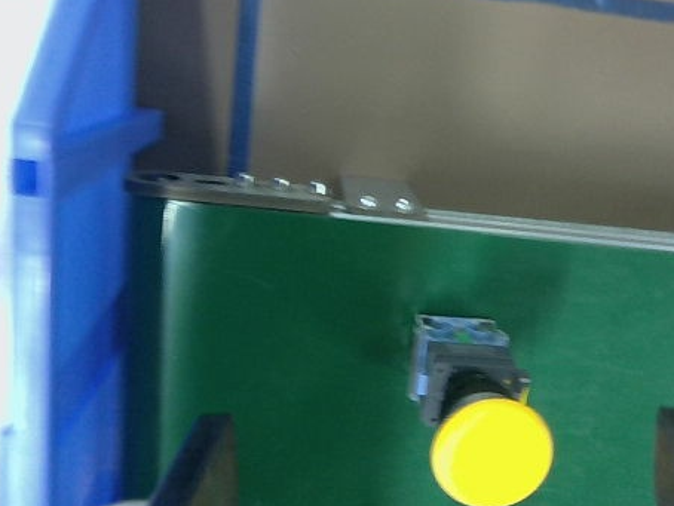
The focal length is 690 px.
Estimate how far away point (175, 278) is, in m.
0.269
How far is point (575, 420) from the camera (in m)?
0.298
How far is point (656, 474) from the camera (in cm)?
14.5
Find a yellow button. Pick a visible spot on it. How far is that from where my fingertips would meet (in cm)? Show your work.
Where the fingertips would meet: at (438, 427), depth ≈ 16.0 cm
Yellow button: at (492, 448), depth ≈ 23.5 cm
Ahead = object depth − fingertip depth = 23.5 − 16.0 = 7.5 cm
Right of the fingertips ≈ 2.4 cm
Down from the fingertips ≈ 3.4 cm
Total distance = √(ahead² + right² + down²) = √(7.5² + 2.4² + 3.4²) = 8.6 cm
